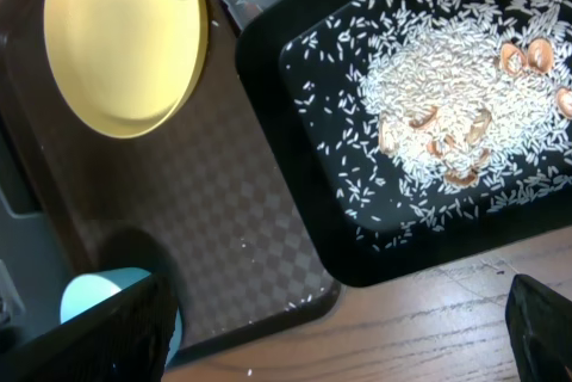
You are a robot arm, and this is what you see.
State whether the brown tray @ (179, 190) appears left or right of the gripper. left
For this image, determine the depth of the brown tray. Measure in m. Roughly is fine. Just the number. 0.34
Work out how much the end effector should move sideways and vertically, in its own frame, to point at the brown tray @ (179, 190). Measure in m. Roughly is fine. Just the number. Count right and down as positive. [-0.14, 0.09]
